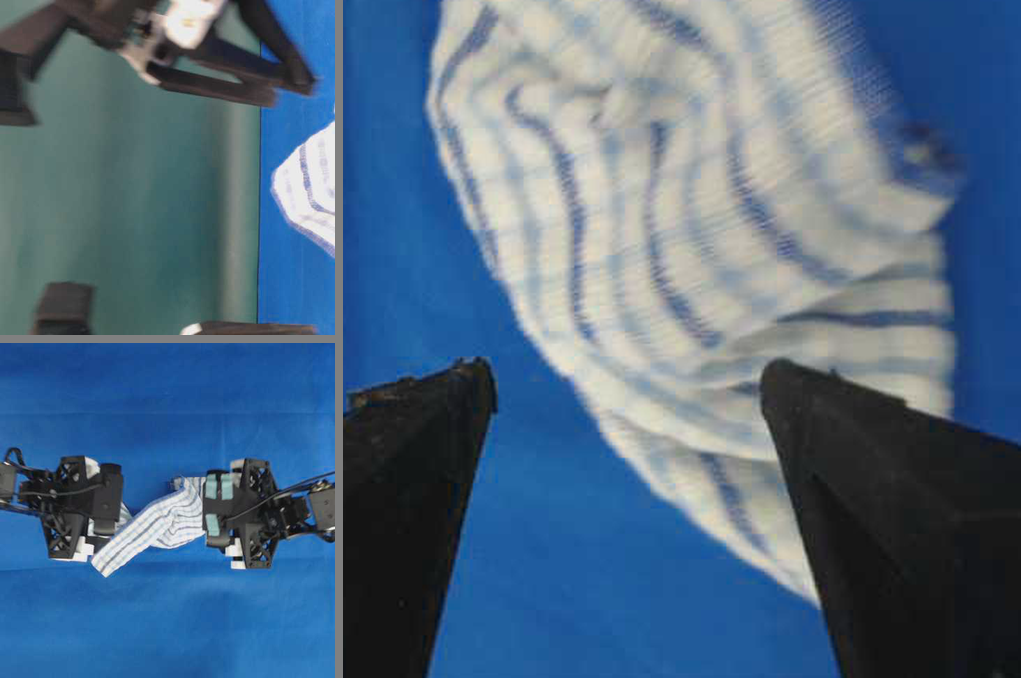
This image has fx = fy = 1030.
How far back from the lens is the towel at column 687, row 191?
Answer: 22.2 cm or so.
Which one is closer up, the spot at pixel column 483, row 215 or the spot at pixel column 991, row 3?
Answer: It looks like the spot at pixel column 483, row 215 is nearer.
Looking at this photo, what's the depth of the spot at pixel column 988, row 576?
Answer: 8.4 cm or so.
